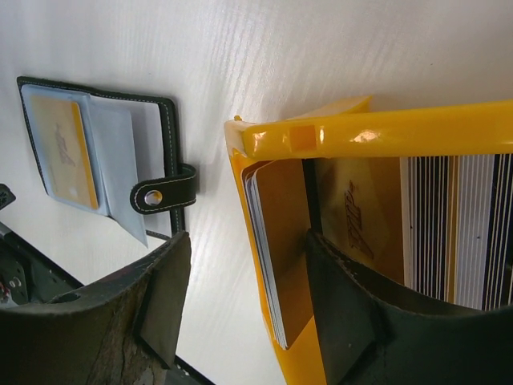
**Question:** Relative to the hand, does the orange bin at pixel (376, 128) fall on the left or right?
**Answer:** right

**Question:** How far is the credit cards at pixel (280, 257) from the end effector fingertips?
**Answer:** approximately 2.9 centimetres

